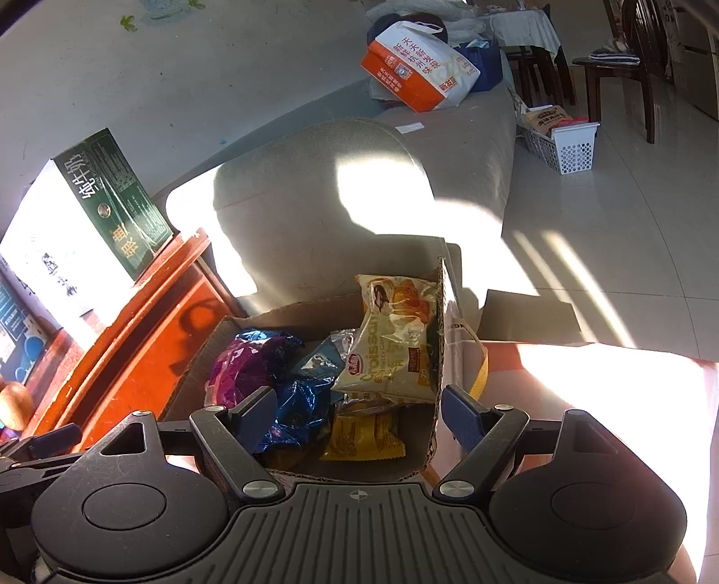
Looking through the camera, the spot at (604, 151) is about 112.9 centimetres away.
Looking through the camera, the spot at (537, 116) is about 111.2 centimetres away.
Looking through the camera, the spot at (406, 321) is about 26.8 centimetres away.
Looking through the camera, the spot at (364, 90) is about 126.1 centimetres away.
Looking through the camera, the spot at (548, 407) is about 24.2 centimetres away.
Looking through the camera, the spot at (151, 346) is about 35.9 centimetres away.
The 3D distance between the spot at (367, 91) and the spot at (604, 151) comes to 114.7 centimetres.
